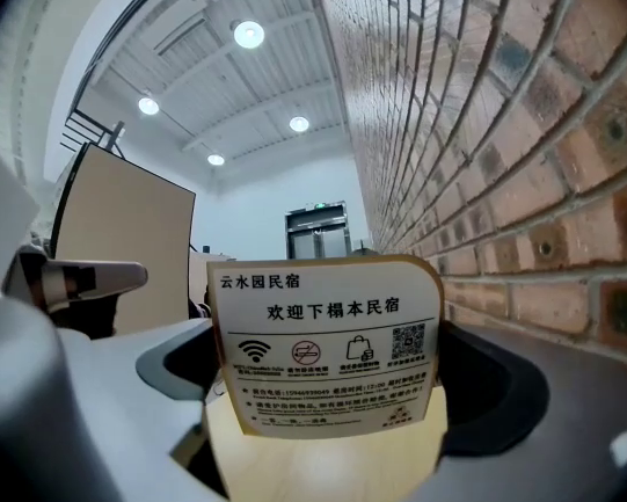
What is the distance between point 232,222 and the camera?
5.49m

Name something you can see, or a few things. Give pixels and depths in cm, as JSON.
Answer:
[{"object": "card stand", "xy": [325, 343], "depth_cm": 8.7}]

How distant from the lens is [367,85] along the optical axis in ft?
2.14

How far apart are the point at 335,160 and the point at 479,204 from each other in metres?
5.27

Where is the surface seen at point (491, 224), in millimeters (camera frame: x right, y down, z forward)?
(243, -32, 168)

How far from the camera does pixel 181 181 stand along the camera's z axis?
4.50m

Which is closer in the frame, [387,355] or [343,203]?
[387,355]

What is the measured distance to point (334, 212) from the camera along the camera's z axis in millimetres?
4653

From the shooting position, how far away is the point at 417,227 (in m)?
0.50

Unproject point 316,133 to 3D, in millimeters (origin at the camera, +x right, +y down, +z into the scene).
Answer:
(52, -3800, 4989)

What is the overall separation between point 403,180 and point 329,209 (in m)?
4.25

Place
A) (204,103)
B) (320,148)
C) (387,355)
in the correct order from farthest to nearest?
(320,148), (204,103), (387,355)

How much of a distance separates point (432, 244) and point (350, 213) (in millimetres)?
4241

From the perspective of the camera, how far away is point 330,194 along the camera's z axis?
4.70 m

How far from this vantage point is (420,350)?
0.08 meters

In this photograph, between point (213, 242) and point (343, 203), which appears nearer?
point (343, 203)

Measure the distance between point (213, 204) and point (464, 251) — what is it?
6907 mm

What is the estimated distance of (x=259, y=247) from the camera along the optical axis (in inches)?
202.19
